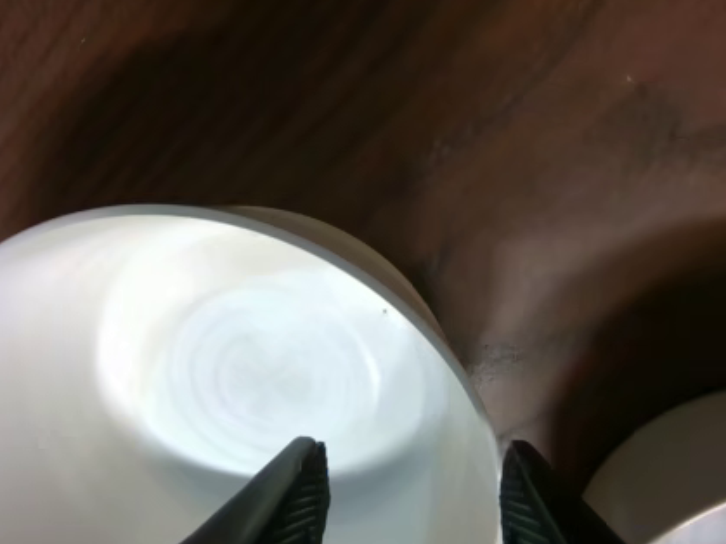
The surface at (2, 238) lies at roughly 15.6 cm from the camera.
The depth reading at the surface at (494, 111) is 12.4 cm.
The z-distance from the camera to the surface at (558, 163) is 12.5 cm.
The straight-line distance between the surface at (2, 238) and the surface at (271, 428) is 8.7 cm.
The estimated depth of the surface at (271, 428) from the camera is 15.4 cm.
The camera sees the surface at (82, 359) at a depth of 14.3 cm.
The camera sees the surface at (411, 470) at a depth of 14.3 cm.
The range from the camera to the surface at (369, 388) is 14.6 cm.
